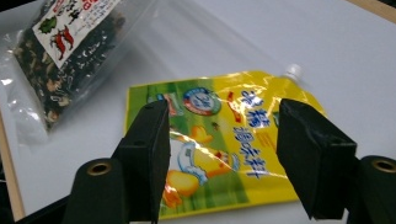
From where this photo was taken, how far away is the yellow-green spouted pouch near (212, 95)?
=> about 29.4 cm
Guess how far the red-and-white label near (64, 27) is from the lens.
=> about 31.3 cm
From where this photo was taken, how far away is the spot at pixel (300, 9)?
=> about 41.0 cm
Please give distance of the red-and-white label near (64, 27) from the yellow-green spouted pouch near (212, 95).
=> about 19.2 cm
